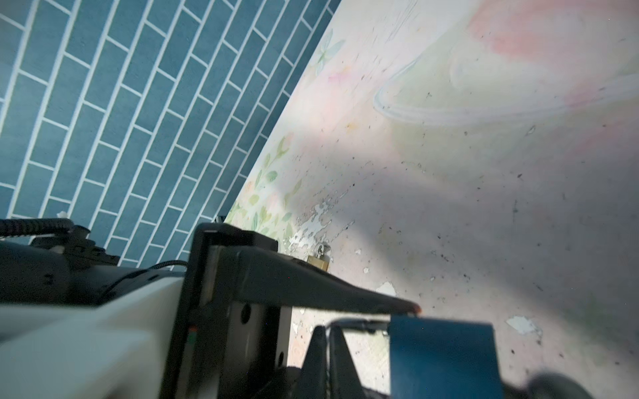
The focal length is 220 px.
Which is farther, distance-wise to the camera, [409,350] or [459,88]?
[459,88]

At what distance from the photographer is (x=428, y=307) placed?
191 mm

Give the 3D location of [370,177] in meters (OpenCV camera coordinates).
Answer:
(0.058, -0.037, 0.283)

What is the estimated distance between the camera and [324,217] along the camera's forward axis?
32.4 centimetres

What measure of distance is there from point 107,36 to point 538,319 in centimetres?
71.4

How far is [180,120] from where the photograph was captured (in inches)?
20.93

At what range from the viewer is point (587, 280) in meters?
0.134

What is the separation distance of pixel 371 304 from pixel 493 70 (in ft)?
0.805

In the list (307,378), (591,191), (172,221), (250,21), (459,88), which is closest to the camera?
(307,378)

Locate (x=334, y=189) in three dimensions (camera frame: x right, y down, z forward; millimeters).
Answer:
(14, -26, 327)

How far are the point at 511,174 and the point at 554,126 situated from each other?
42 mm

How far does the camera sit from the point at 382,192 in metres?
0.265

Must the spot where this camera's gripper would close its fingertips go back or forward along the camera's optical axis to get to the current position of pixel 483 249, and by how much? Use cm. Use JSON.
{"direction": "forward", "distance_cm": 8.3}

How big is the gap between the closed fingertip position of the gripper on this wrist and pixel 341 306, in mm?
14

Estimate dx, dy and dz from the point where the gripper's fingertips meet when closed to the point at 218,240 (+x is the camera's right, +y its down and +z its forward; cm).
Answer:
(-5.0, -3.6, 1.3)

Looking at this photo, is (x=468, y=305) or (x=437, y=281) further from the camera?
(x=437, y=281)

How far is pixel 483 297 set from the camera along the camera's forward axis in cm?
16.8

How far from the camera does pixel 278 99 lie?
612 mm

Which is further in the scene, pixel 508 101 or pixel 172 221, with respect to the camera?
pixel 172 221

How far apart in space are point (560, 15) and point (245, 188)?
571 millimetres

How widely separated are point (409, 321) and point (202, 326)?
83 millimetres

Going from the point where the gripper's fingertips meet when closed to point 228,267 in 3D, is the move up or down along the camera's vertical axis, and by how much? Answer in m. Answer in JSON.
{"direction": "up", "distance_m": 0.027}

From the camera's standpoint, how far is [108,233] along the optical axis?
569mm

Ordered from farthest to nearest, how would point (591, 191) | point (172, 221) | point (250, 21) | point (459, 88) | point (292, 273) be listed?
point (172, 221) > point (250, 21) > point (459, 88) > point (591, 191) > point (292, 273)

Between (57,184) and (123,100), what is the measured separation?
0.225 meters

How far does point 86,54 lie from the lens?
1.379 feet

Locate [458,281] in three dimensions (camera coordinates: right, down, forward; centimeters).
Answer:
(10.8, 5.5, 18.2)
